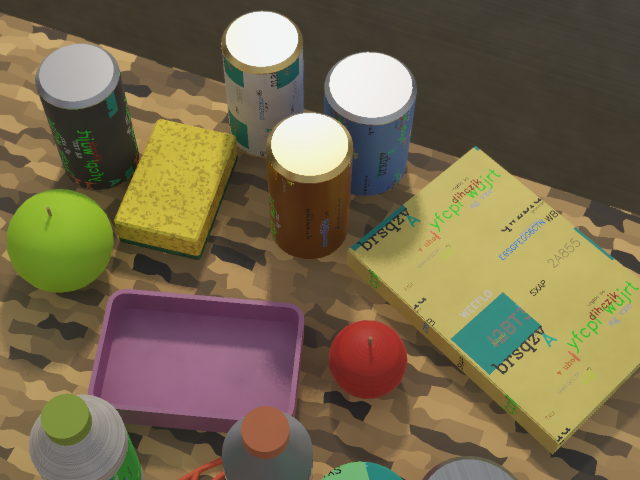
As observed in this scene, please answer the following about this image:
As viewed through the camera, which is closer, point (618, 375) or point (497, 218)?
point (618, 375)

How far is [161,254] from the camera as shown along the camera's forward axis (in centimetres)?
87.9

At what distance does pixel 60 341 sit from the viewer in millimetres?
837

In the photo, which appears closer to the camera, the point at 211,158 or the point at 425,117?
the point at 211,158

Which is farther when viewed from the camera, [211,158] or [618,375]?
[211,158]

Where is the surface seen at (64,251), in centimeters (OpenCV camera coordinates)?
(-19.6, 0.9, 80.2)

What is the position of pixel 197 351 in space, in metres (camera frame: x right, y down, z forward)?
(-0.097, 0.088, 0.830)

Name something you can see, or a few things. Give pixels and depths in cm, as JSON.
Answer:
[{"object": "sponge", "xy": [177, 189], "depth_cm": 87.4}, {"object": "bottle", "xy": [267, 447], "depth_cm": 64.4}]

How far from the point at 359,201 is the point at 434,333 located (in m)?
0.147

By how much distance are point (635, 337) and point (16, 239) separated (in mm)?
487

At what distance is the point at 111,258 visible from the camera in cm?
87.6

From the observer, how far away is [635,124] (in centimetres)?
133.2

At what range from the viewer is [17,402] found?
0.810 meters

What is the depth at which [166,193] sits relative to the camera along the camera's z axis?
871 millimetres

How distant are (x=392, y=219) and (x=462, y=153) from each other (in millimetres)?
669

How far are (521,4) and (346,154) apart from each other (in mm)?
546

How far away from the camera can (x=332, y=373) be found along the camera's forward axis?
79.4 centimetres

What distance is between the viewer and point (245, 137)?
35.78 inches
